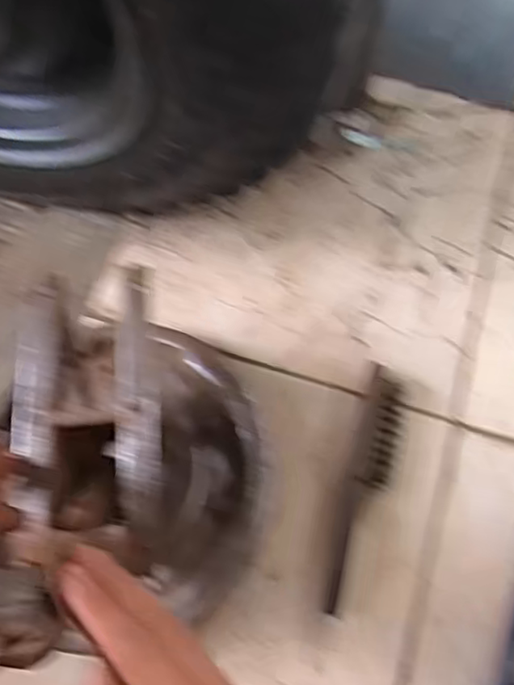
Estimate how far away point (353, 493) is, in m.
0.62
